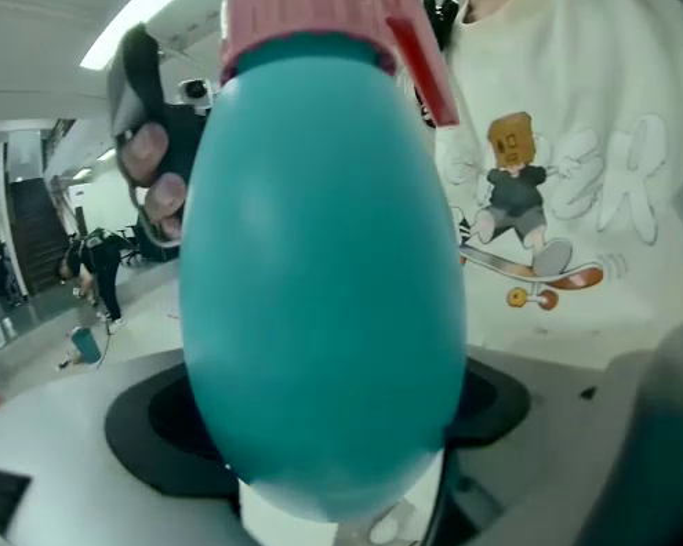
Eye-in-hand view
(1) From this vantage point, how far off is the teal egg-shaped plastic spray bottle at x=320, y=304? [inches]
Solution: About 1.8 in
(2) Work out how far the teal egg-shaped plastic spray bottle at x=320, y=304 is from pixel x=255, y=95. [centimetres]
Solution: About 6.4 cm
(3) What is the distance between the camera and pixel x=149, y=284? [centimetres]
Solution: About 260.7 cm
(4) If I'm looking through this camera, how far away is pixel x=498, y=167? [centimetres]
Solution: About 15.2 cm
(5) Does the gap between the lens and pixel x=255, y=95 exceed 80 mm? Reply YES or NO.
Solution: NO
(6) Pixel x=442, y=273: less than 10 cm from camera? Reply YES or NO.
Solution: YES
